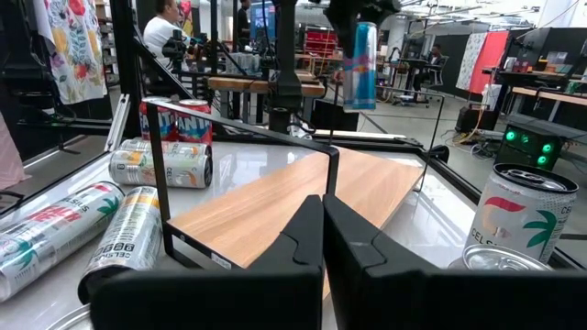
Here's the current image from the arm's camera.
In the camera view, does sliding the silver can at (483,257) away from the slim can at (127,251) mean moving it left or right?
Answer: right
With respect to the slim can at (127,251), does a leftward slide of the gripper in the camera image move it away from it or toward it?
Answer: toward it
